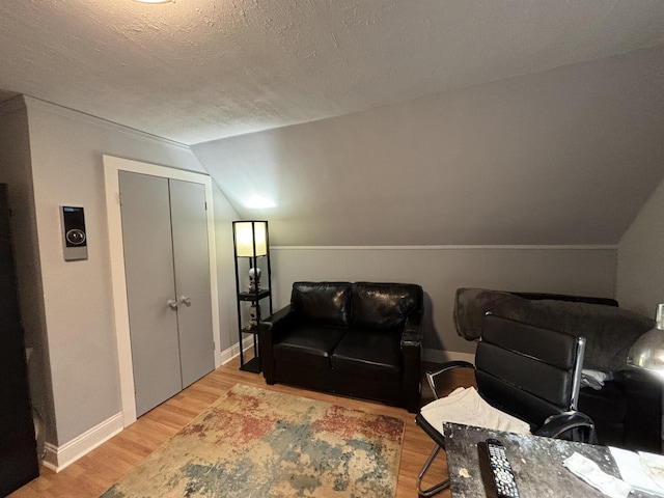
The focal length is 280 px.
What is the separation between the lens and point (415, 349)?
7.55 feet

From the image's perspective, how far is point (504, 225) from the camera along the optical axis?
2689 mm

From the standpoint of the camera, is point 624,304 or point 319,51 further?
point 624,304

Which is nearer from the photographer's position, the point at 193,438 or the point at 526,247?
the point at 193,438

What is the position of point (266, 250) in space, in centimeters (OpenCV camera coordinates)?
(-78, 2, 331)

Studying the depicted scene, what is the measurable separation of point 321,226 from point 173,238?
1.51 meters

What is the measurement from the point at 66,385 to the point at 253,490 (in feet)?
4.80

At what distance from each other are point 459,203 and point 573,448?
1.95 m

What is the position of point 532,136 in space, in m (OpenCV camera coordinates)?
(1.39, -0.78, 1.95)

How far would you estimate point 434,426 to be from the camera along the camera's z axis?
150 centimetres

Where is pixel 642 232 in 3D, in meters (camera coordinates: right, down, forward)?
(2.49, -0.13, 2.25)

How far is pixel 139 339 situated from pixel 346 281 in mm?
2150

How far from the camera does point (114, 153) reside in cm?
221

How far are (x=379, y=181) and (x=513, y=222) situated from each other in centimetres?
132

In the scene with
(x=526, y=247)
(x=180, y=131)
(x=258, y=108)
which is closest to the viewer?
(x=258, y=108)

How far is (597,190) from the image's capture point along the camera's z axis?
2.20 m

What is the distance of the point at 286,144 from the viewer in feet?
7.99

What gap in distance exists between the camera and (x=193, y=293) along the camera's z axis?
288 cm

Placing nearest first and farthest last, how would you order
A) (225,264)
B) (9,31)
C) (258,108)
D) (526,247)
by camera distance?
1. (9,31)
2. (258,108)
3. (526,247)
4. (225,264)

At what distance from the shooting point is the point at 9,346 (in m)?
1.71

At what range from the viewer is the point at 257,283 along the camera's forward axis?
126 inches

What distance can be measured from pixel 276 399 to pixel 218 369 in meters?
0.99

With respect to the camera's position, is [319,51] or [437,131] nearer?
[319,51]
